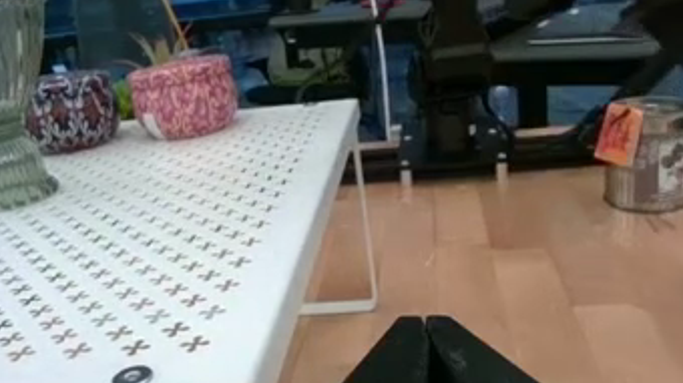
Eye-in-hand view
The white perforated rack seen at (55, 287) appears at a camera distance of 22.4 centimeters.
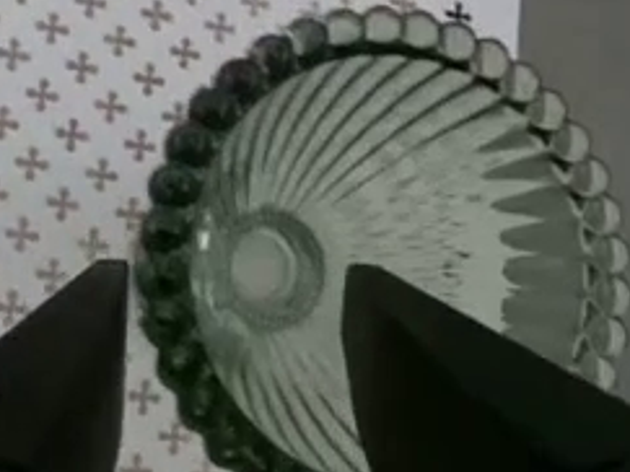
The spot at pixel (265, 335) appears at a camera distance of 14.6 centimeters.
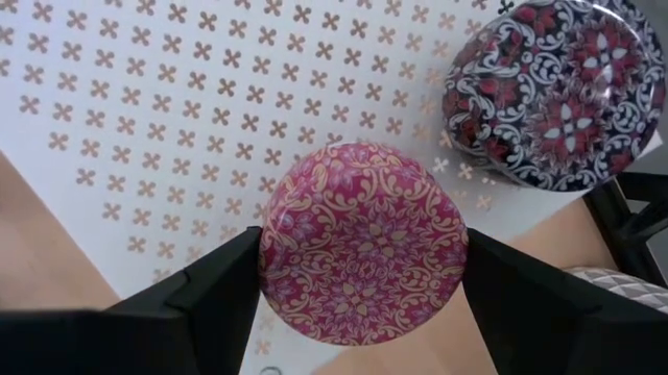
The spot at pixel (210, 55) appears at a camera distance of 12.8 centimeters.
